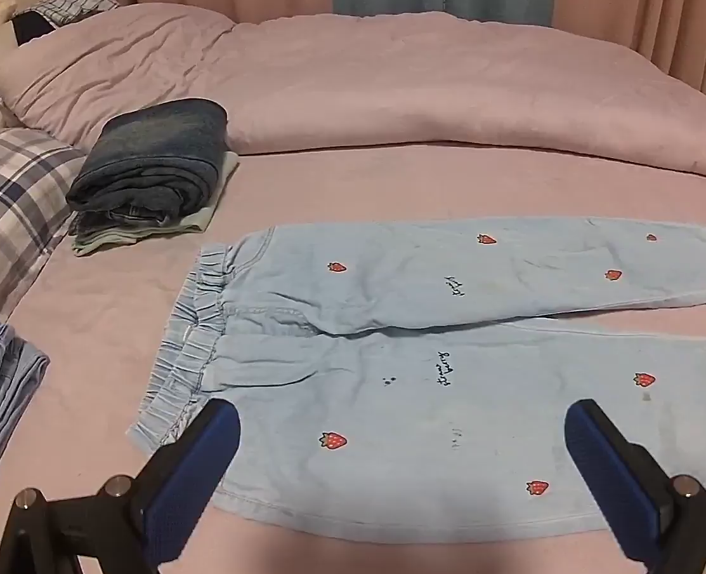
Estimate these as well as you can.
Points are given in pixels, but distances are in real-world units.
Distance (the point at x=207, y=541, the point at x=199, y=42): 108.8 centimeters
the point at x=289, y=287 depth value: 37.3 centimeters
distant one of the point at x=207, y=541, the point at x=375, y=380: the point at x=375, y=380
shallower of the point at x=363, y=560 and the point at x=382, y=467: the point at x=363, y=560
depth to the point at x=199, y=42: 84.5 centimeters
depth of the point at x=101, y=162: 42.1 centimeters
